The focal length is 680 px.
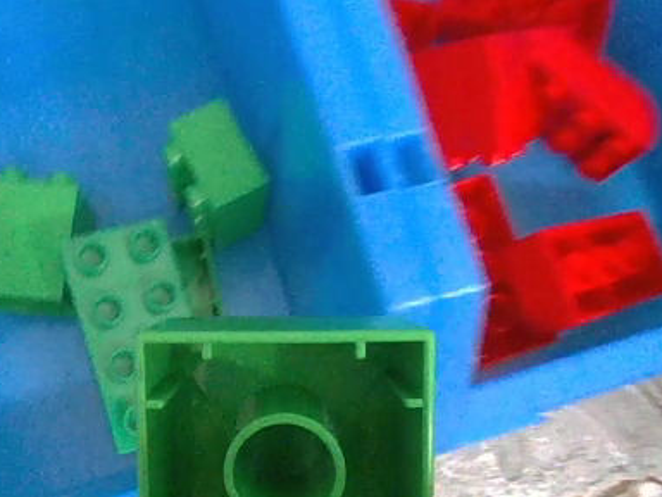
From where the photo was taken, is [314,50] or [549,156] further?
[549,156]

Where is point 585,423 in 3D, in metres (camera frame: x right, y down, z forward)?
(0.094, 0.065, 0.257)

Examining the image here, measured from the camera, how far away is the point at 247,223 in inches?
9.22

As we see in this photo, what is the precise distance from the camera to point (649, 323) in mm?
221

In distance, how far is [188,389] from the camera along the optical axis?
8.2 cm

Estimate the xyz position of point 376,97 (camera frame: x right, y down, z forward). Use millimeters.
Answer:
(10, -33, 153)

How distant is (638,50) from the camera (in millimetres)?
272

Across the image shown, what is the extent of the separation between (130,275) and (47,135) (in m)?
0.09

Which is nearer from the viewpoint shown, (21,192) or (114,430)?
(114,430)

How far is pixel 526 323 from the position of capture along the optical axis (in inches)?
8.97

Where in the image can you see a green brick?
(285, 461)

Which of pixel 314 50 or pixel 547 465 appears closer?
pixel 314 50

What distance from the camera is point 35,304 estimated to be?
0.21m

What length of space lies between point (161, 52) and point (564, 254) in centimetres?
16.9

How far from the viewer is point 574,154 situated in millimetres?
275

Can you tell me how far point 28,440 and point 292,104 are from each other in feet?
0.48

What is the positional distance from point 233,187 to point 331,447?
0.14 meters

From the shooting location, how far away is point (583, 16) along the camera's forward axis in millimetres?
277
